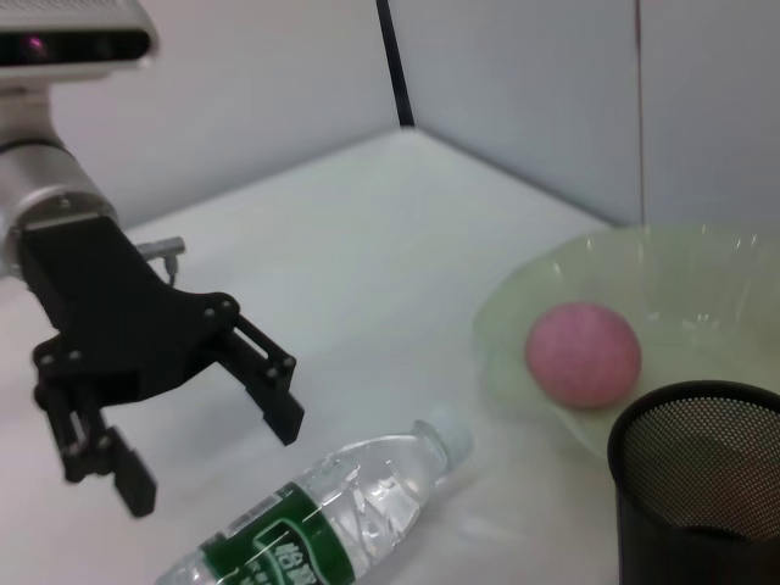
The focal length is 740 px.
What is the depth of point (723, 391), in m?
0.310
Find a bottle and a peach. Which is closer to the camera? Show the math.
Bottle: at (317, 513), depth ~ 35.7 cm
Peach: at (581, 354), depth ~ 42.2 cm
Depths: 35.7 < 42.2
Closer: bottle
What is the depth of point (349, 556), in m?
0.357
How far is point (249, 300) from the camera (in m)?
0.644
